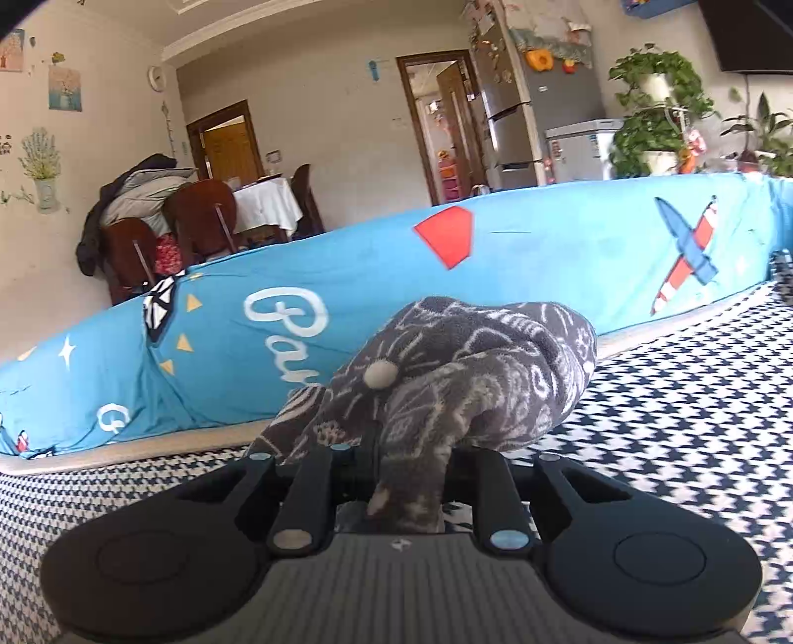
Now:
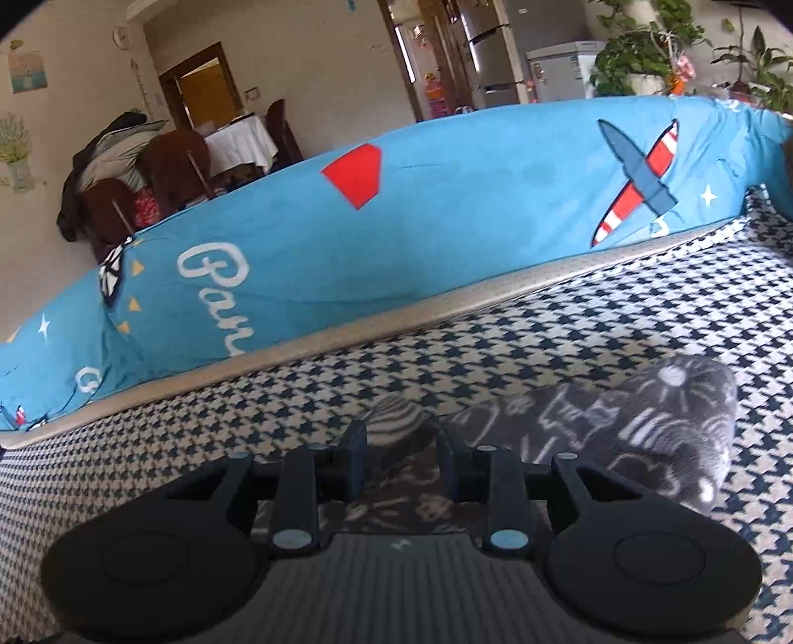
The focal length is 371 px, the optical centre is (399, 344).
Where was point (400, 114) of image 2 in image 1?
[417, 190]
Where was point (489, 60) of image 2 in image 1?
[508, 138]
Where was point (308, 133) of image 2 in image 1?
[328, 203]
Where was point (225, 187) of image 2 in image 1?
[248, 246]
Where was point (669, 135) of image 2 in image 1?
[710, 210]
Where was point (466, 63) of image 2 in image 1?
[483, 140]
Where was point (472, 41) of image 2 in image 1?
[492, 118]
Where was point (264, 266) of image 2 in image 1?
[345, 319]
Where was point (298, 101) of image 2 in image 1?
[321, 169]
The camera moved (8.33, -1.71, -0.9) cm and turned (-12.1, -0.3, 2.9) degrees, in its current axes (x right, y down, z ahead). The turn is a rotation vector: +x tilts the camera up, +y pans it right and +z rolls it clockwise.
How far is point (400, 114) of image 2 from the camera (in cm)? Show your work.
Same point in image 1: (417, 190)
Lens distortion: too large to triangulate
Depth ≈ 341.9 cm
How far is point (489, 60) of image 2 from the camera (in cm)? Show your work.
Same point in image 1: (508, 138)
Lens distortion: too large to triangulate
Depth ≈ 174.7 cm
